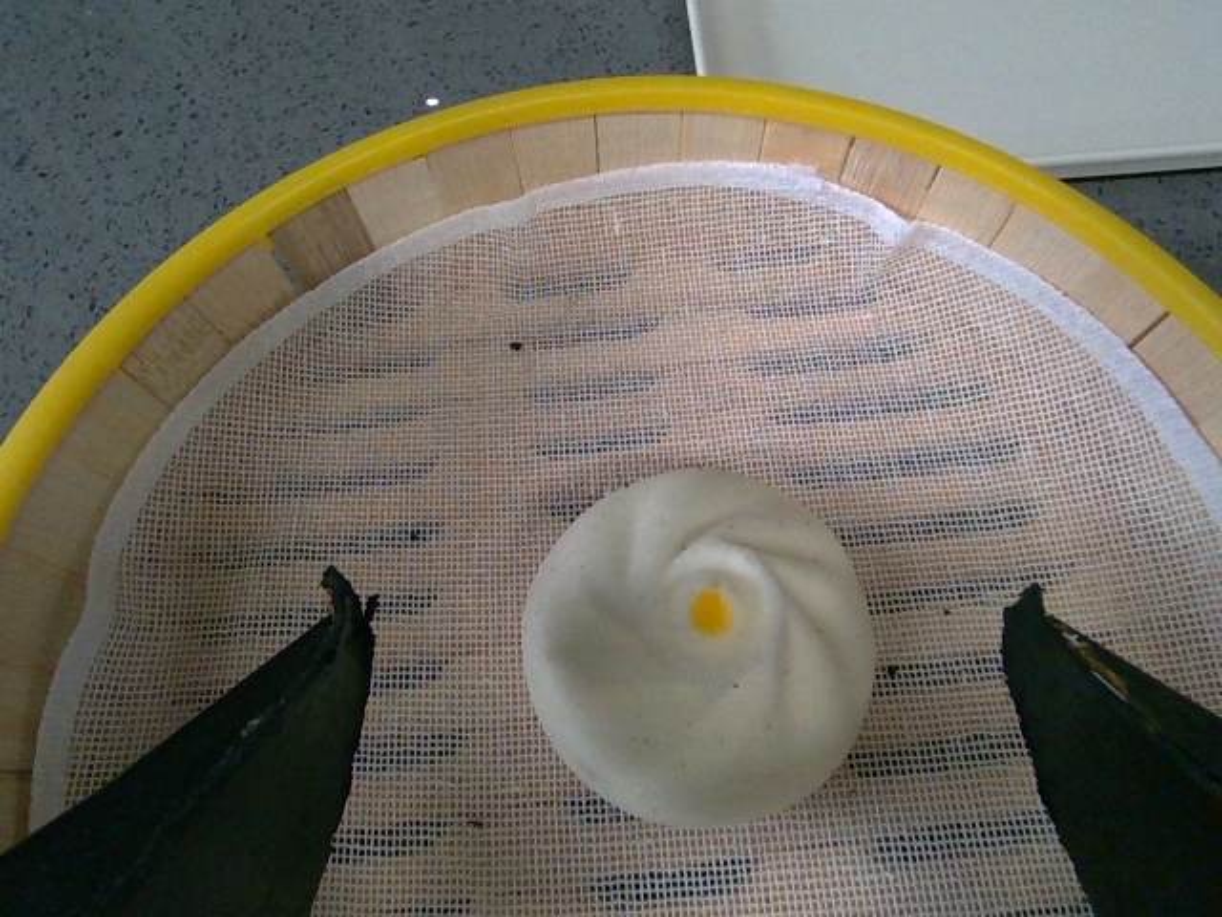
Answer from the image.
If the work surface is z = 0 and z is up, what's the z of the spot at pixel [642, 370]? ~1.1 inches.
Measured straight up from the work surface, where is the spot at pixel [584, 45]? ~0.0 inches.
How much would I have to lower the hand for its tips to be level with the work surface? ~2.7 inches.
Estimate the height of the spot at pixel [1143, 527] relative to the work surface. ~1.4 inches.
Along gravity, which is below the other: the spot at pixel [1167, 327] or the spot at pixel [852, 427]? The spot at pixel [852, 427].
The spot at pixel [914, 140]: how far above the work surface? ~2.5 inches.
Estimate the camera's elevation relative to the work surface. ~6.7 inches.
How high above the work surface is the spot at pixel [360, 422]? ~1.2 inches.
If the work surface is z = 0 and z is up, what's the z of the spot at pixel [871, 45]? ~0.0 inches.
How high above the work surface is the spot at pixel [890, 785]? ~1.1 inches.
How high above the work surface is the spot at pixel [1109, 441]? ~1.5 inches.
